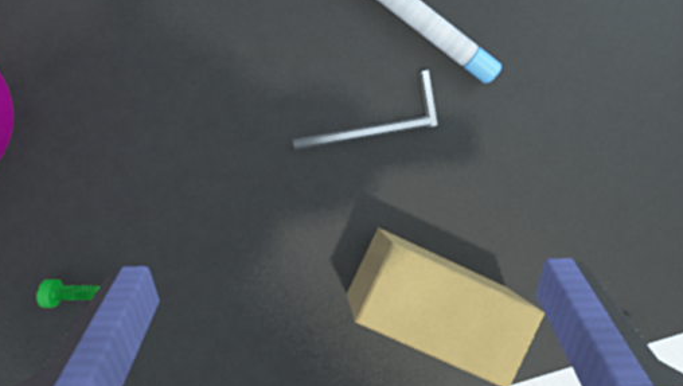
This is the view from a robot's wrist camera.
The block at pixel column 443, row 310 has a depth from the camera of 15 centimetres.
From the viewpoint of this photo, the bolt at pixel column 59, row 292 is 16 centimetres away.
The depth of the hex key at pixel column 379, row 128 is 17 centimetres.
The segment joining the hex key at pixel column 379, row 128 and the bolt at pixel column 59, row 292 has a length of 13 centimetres.
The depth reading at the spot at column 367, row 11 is 17 centimetres.
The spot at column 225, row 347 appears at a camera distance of 18 centimetres.
